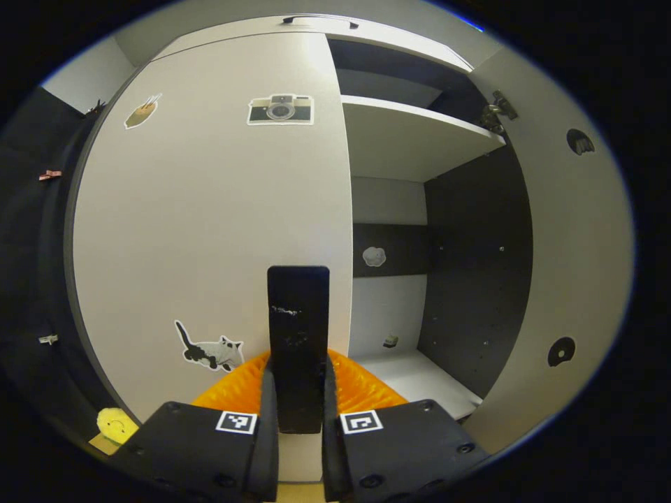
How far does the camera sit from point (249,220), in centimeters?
Point (249,220) sits about 14 cm away.
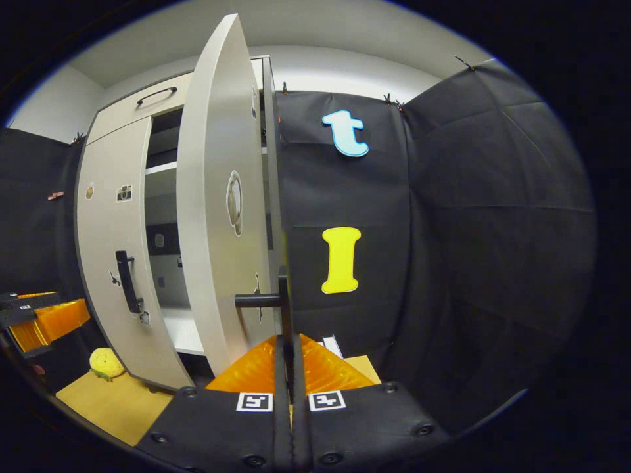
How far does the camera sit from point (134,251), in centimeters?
Point (134,251) sits about 26 cm away.
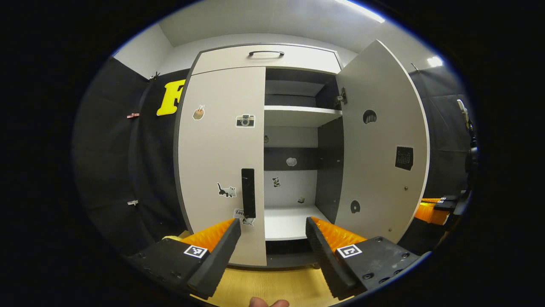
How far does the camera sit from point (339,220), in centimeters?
Point (339,220) sits about 36 cm away.
